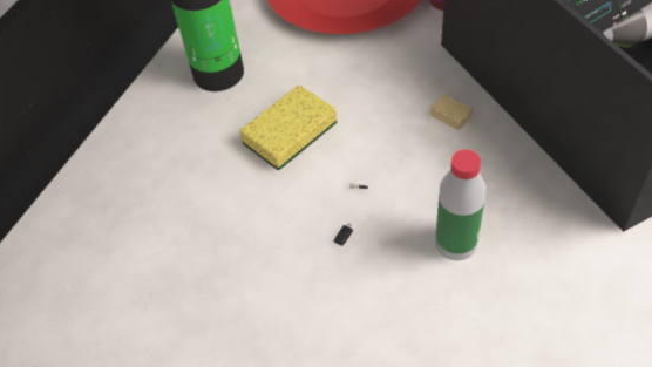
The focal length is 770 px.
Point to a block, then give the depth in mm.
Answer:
(450, 111), 1024 mm

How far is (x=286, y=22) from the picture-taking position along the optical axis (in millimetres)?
1181

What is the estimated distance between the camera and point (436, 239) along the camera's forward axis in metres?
0.905

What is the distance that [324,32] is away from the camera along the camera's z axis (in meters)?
1.133

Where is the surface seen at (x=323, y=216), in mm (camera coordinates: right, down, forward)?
(-4, 41, 957)

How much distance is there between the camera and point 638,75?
774 mm

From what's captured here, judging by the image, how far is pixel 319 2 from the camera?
1.198 meters

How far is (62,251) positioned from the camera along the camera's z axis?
37.43 inches

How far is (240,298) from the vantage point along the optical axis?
894mm

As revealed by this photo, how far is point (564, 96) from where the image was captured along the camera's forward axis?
903 millimetres

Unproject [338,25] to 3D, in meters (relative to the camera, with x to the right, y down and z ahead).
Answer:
(0.018, -0.237, 1.151)

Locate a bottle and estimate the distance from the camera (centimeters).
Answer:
(460, 206), 82.1 centimeters
